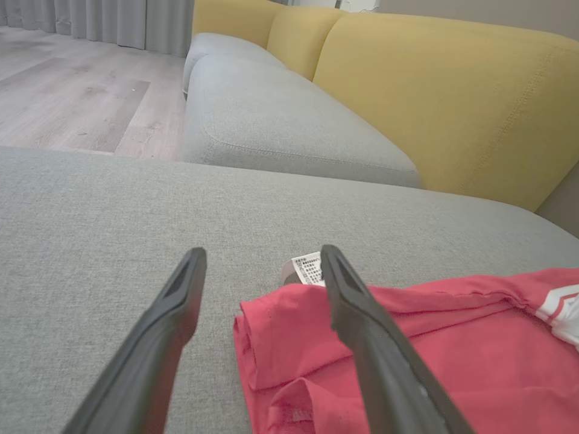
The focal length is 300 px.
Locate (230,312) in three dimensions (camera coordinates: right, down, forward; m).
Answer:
(-0.040, 0.065, 0.196)

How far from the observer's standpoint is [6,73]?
5.024ft

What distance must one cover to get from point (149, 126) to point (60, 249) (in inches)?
54.33

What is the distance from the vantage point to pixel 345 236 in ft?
1.007

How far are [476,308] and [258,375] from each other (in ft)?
0.649

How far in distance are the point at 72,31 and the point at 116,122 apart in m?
2.505

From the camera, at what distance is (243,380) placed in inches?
6.32

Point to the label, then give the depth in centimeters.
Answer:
(307,269), 21.0 centimeters

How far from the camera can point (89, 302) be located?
0.567 ft

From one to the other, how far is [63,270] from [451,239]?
0.393m

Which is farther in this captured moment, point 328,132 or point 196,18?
point 196,18

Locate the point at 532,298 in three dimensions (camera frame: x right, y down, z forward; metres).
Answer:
(0.211, 0.071, 0.266)

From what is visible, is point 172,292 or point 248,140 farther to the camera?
point 248,140

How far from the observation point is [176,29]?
121.41 inches

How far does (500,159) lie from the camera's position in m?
0.693

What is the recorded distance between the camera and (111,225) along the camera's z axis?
23.5cm

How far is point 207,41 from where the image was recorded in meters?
1.803

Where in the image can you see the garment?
(419, 349)

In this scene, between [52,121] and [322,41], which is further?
[322,41]
